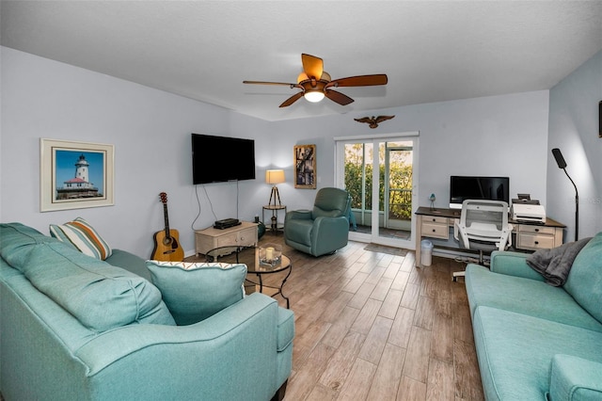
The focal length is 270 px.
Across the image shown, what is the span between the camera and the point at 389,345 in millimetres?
2102

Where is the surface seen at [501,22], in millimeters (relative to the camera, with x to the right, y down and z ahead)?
(1485, -1318, 2031)

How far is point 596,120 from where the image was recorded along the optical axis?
2488 millimetres

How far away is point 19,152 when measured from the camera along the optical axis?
257cm

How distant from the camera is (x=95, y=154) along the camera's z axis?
3102 millimetres

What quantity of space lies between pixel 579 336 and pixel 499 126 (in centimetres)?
333

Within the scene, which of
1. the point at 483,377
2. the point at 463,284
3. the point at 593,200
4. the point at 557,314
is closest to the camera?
the point at 483,377

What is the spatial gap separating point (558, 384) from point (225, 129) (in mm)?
4795

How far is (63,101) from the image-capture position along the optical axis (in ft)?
9.32

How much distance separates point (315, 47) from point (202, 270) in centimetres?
212

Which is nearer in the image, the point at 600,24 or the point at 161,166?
the point at 600,24

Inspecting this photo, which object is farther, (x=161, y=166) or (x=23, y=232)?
(x=161, y=166)

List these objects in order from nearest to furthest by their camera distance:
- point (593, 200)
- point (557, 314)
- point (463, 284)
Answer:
point (557, 314) → point (593, 200) → point (463, 284)

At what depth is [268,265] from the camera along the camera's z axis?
2.49 meters

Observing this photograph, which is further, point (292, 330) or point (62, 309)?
point (292, 330)

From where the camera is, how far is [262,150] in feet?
19.0

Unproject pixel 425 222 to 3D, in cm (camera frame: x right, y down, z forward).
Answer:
(172, 31, 380)

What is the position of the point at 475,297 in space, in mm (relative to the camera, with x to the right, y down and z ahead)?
(1200, 670, 1890)

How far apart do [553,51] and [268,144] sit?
4.57m

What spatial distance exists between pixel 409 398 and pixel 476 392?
0.41 m

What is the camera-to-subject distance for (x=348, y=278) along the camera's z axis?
11.2 feet

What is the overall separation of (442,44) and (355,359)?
2.65m

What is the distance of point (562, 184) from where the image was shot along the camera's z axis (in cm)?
321
